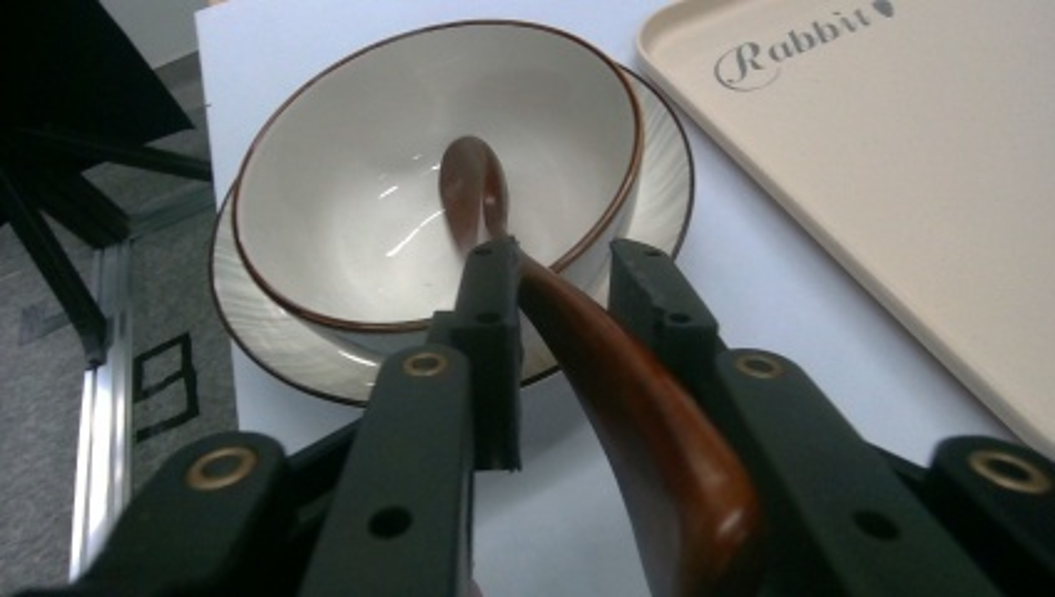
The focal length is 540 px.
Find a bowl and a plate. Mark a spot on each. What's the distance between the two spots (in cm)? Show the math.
Bowl: pixel (349, 254), depth ≈ 19.0 cm
Plate: pixel (327, 366), depth ≈ 17.4 cm
Offset across the image ≈ 3.7 cm
Depth offset = 19.0 − 17.4 = 1.6 cm
Straight-line distance = √(offset across the image² + depth offset²) = √(3.7² + 1.6²) = 4.0 cm
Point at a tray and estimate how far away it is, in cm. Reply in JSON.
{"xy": [874, 100], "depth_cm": 23.1}
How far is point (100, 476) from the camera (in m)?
0.931
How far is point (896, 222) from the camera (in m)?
0.196
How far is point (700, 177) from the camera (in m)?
0.226
